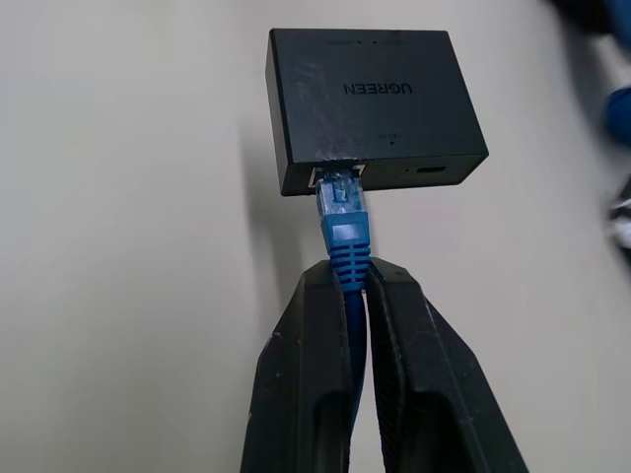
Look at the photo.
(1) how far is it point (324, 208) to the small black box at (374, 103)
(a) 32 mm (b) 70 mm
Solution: a
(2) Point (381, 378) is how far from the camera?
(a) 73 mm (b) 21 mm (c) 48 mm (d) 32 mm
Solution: a
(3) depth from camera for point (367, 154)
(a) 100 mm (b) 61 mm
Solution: a
